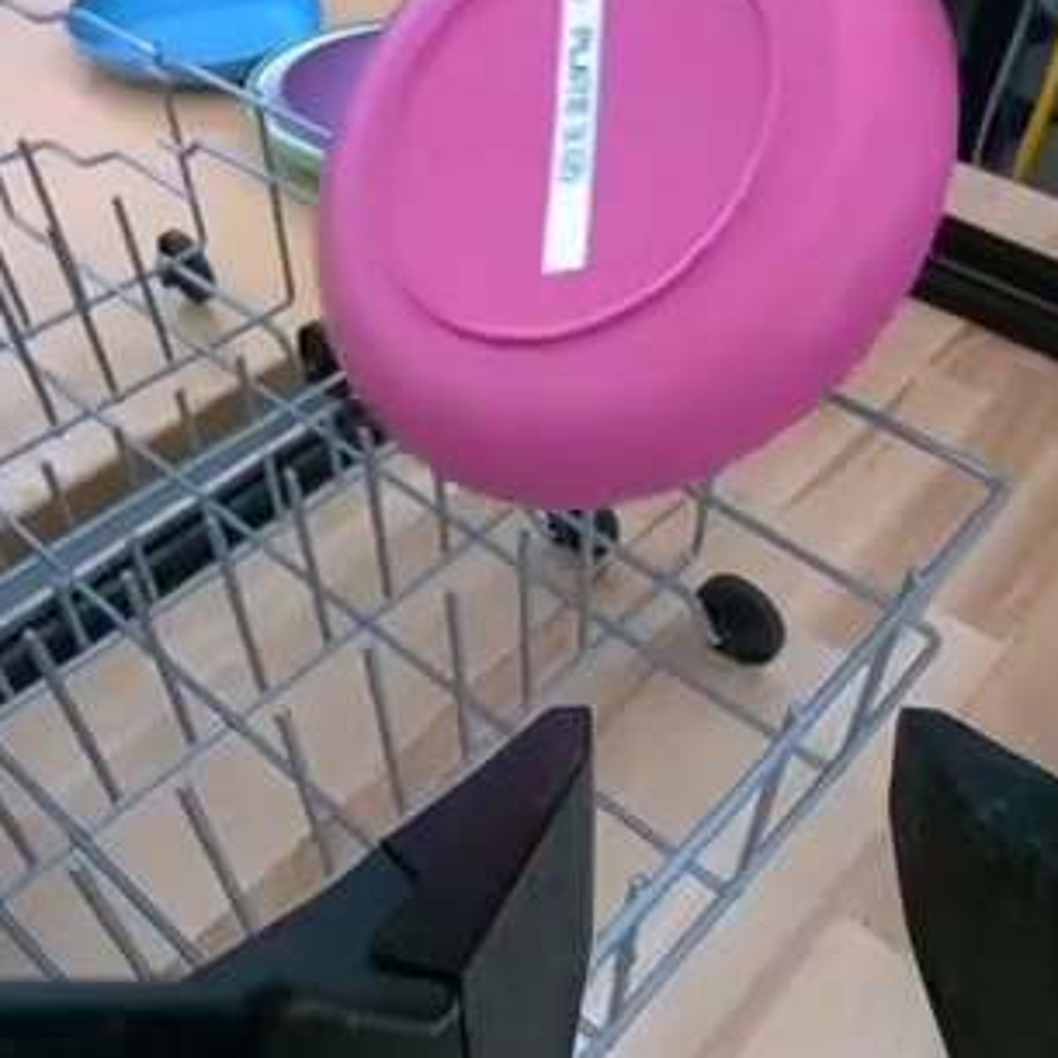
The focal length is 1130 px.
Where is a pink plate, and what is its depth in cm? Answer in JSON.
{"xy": [640, 157], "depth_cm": 28.2}
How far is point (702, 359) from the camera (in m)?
0.278
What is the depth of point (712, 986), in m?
0.397
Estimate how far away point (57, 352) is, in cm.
60.8
